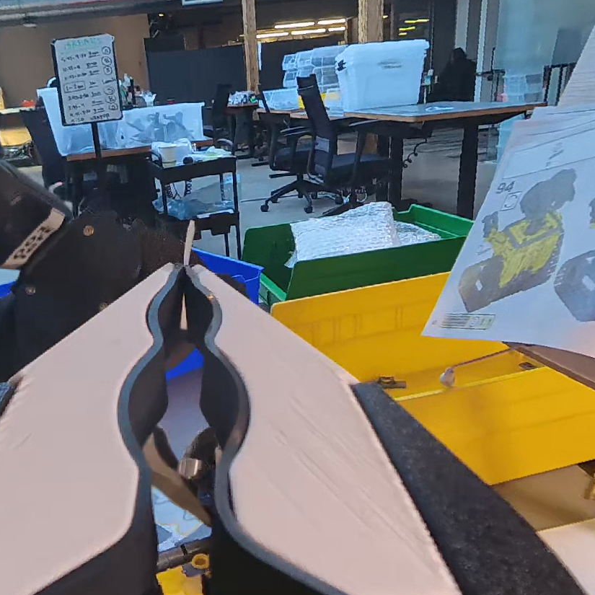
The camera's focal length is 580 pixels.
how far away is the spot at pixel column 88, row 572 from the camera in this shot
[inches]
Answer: 2.4 inches
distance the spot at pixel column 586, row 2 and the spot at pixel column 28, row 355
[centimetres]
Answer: 601.1 centimetres
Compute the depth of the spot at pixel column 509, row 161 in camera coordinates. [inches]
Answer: 15.0 inches
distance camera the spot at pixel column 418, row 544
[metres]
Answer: 0.072 metres
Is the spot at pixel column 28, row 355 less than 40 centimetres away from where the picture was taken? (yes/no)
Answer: Yes
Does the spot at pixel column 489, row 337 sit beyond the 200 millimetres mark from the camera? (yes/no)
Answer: Yes
